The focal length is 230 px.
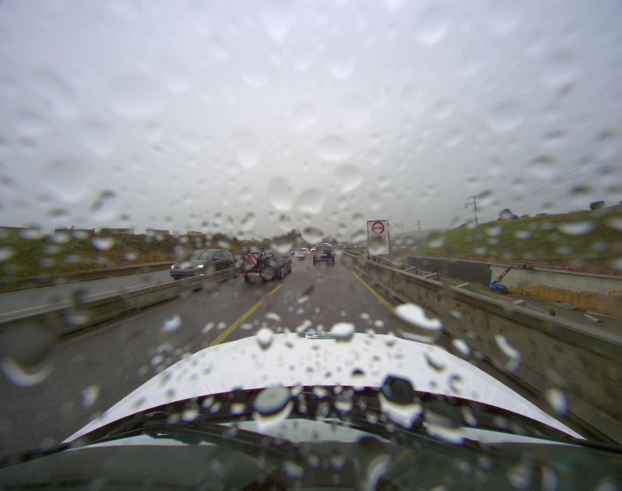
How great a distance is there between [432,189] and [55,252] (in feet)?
87.9

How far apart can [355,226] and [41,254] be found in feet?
72.9

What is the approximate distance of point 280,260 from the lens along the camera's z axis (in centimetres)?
964

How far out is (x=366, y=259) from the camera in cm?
1359

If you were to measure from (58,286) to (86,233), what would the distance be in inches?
801

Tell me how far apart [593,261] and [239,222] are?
54.9 m

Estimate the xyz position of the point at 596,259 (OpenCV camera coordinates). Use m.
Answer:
(44.69, 2.38, 37.03)

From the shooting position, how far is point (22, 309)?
245 inches

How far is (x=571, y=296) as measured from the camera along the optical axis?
36.3 meters

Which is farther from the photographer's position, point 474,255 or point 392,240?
point 474,255

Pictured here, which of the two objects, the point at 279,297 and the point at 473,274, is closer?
the point at 279,297

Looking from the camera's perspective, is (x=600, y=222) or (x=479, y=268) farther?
(x=479, y=268)

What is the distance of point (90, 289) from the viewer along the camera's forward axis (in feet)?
30.1

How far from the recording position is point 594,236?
42.0 meters

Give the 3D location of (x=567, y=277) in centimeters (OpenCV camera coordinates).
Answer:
(4040, 535, 3727)

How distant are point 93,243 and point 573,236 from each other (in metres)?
75.9

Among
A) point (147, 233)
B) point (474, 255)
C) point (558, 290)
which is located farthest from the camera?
point (474, 255)

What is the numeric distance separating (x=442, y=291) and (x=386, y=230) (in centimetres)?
974

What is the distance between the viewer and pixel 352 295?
13.4m

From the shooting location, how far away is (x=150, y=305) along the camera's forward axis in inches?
243

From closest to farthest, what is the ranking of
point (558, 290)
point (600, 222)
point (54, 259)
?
1. point (54, 259)
2. point (558, 290)
3. point (600, 222)

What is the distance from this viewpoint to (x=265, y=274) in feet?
30.7

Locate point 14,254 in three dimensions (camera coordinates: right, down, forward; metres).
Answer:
(-19.67, 0.65, 15.21)
